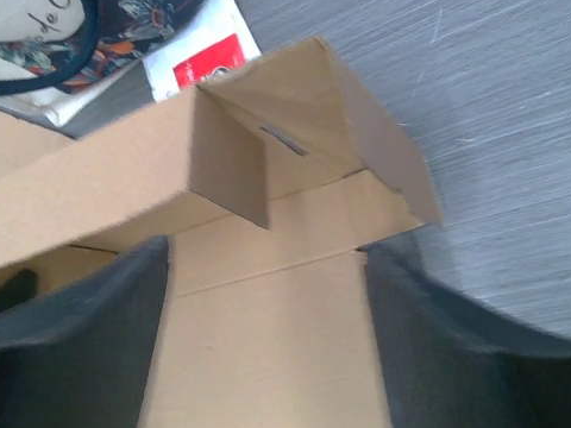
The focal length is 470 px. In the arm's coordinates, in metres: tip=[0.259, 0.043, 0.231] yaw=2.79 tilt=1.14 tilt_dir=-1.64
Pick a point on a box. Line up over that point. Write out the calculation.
Box: pixel (268, 300)
Where the gripper would land: (425, 267)
Offset right in the image ≈ -0.129 m
Offset up in the image ≈ -0.027 m
Image right, in the arm's axes = (cos(yaw), sin(yaw)) = (cos(2.79), sin(2.79)) = (-0.939, 0.344)
Image up, in the arm's axes = (-sin(yaw), cos(yaw)) = (-0.344, -0.939)
Move = offset right × image right + offset up × image up = -0.129 × (-0.939, 0.344) + (-0.027) × (-0.344, -0.939) = (0.130, -0.019) m
New position = tip + move = (0.259, 0.043) + (0.130, -0.019) = (0.389, 0.024) m
Distance to move = √(0.130² + (-0.019)²) = 0.131 m
Lined up before moving (within 0.02 m)? 0.131 ≥ 0.02, so no
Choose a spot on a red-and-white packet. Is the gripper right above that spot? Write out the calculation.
Red-and-white packet: pixel (215, 44)
Where the gripper would land: (425, 267)
Offset right in the image ≈ -0.184 m
Offset up in the image ≈ 0.214 m
Image right, in the arm's axes = (cos(yaw), sin(yaw)) = (cos(2.79), sin(2.79)) = (-0.939, 0.344)
Image up, in the arm's axes = (-sin(yaw), cos(yaw)) = (-0.344, -0.939)
Move = offset right × image right + offset up × image up = -0.184 × (-0.939, 0.344) + 0.214 × (-0.344, -0.939) = (0.099, -0.264) m
New position = tip + move = (0.259, 0.043) + (0.099, -0.264) = (0.358, -0.221) m
Distance to move = √(0.099² + (-0.264)²) = 0.282 m
Lined up (within 0.02 m)? 0.282 ≥ 0.02, so no
